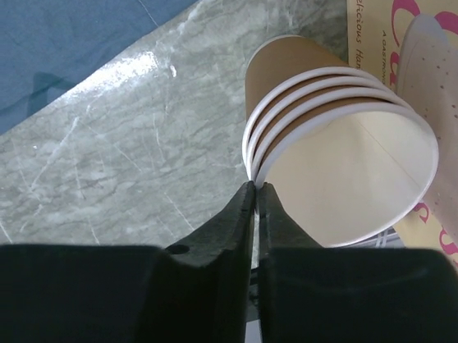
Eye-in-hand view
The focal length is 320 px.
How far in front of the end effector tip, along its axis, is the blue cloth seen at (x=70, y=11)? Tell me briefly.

Approximately 10.9cm.

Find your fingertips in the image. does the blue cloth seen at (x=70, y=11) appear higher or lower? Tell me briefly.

The blue cloth seen at (x=70, y=11) is higher in the image.

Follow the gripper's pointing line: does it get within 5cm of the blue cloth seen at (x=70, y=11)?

Nope

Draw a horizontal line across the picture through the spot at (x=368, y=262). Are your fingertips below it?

Nope.

